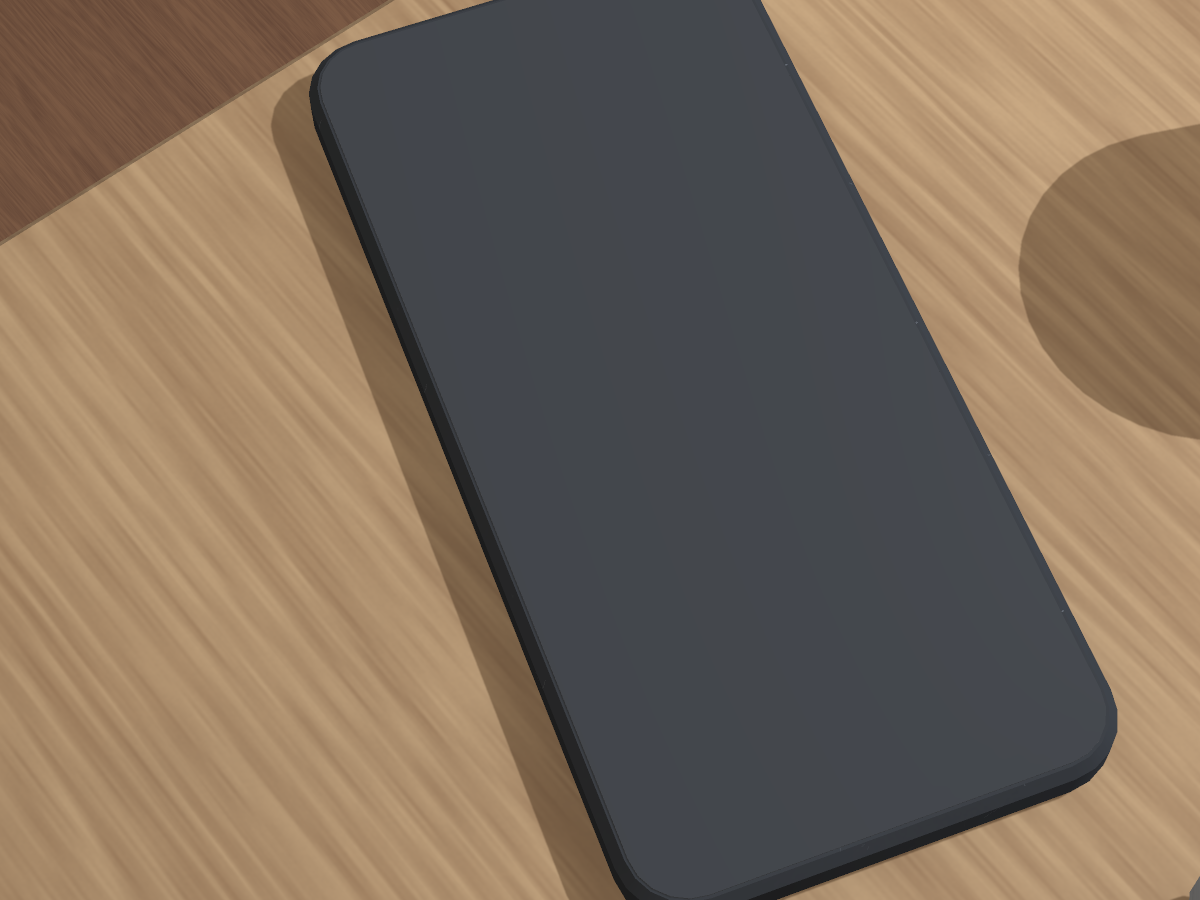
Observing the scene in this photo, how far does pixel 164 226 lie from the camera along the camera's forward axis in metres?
0.423

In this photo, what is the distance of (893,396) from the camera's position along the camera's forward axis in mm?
400

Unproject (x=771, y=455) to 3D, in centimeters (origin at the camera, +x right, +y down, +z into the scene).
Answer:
(2.6, 0.1, 39.5)

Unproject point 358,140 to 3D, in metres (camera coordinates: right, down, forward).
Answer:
(-0.038, -0.049, 0.422)

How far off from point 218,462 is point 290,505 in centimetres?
1.4

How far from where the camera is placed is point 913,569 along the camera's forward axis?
1.268ft

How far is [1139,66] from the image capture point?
0.440 meters

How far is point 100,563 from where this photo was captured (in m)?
0.395

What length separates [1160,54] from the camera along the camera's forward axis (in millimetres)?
441

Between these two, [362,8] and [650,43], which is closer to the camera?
[650,43]

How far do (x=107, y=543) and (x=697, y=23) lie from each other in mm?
128

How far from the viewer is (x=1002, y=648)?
38.1 centimetres

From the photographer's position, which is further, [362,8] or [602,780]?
[362,8]

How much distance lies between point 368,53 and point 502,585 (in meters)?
0.097

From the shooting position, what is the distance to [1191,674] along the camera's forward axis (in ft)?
1.273

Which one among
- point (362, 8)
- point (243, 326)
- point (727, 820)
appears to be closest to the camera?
point (727, 820)

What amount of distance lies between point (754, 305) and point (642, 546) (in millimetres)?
45

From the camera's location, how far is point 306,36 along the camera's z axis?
63.28 inches

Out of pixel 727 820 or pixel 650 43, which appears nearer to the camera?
pixel 727 820

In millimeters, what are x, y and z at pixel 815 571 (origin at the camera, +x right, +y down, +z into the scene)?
(31, 18, 386)

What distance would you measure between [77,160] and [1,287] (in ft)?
3.853

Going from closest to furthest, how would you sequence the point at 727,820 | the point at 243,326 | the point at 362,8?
1. the point at 727,820
2. the point at 243,326
3. the point at 362,8
